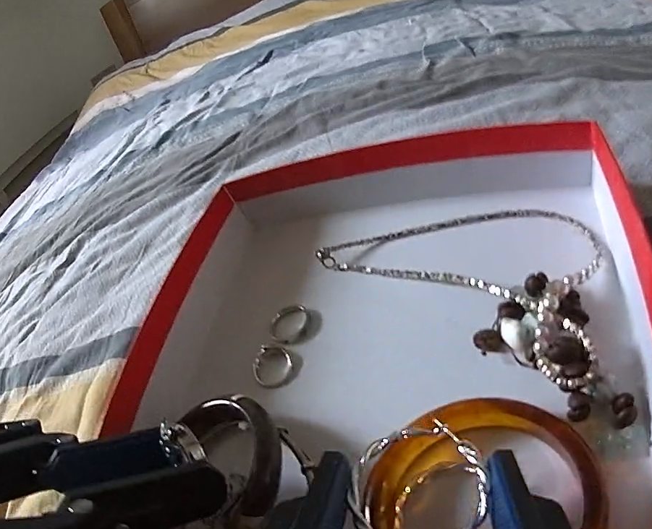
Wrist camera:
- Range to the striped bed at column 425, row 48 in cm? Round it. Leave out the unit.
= 52
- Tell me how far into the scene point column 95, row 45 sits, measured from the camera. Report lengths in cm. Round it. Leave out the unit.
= 177
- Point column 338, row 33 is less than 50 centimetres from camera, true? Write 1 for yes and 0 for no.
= 0
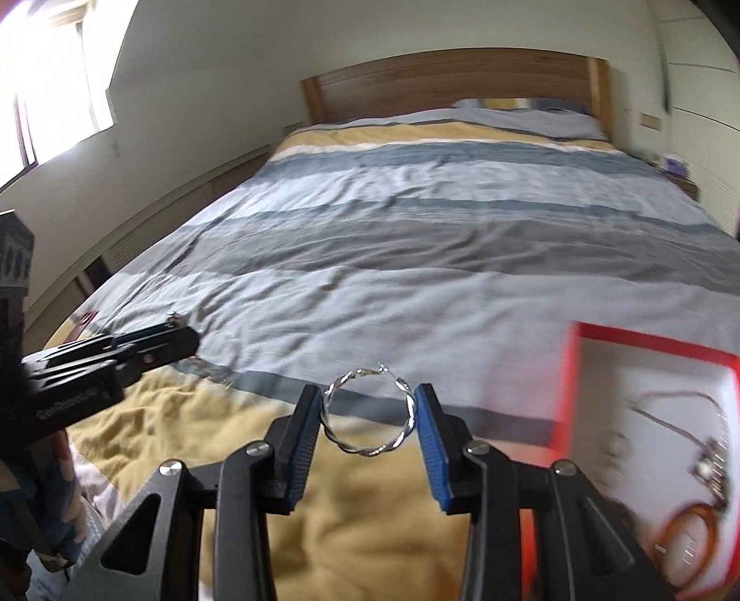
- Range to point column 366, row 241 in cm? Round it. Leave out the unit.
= 45
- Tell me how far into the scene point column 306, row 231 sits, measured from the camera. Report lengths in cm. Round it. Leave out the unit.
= 53
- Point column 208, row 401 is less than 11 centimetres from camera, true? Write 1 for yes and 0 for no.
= 0
